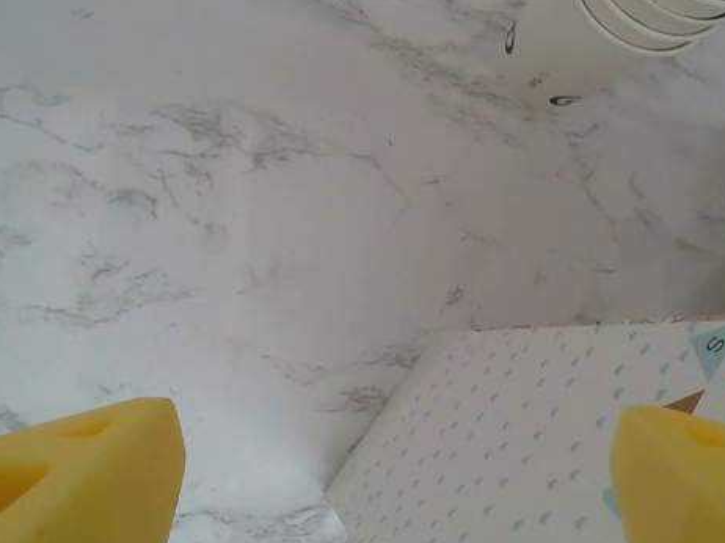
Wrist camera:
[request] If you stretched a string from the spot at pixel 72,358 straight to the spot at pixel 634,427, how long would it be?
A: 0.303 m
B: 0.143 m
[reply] A
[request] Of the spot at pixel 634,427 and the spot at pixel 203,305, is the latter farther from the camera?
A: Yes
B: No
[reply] A
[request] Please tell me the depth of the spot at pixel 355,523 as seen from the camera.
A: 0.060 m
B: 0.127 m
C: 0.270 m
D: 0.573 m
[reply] C
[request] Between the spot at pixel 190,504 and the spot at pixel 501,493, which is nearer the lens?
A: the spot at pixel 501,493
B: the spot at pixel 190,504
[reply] A
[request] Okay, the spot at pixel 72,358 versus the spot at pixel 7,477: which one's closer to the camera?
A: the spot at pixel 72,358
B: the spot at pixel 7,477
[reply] B
